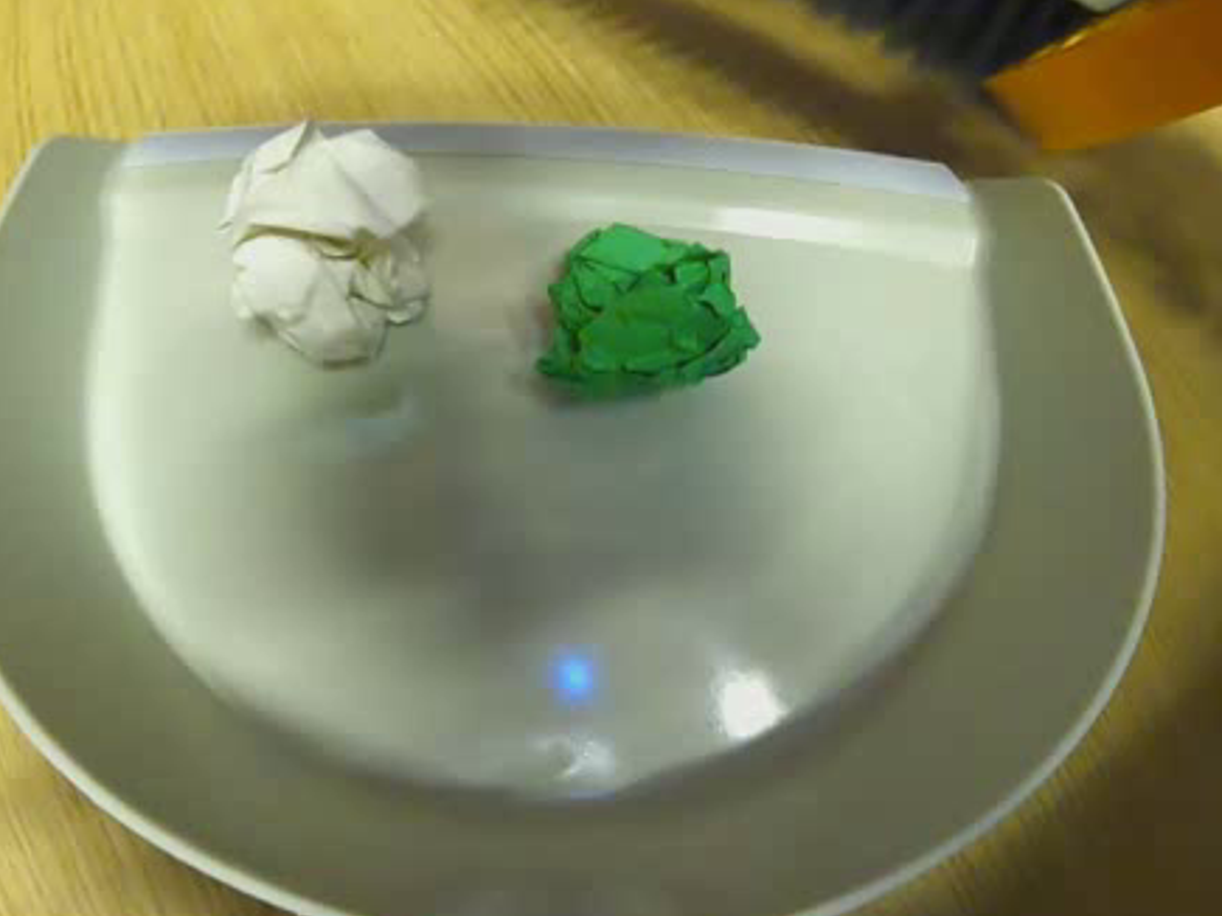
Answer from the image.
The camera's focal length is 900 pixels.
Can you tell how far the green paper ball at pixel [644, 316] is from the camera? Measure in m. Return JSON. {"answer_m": 0.167}
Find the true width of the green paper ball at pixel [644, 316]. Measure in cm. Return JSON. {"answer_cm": 3.8}
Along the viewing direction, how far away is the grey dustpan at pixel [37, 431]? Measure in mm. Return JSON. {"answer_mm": 151}
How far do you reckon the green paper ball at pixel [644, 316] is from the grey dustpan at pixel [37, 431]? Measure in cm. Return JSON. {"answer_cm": 12.0}
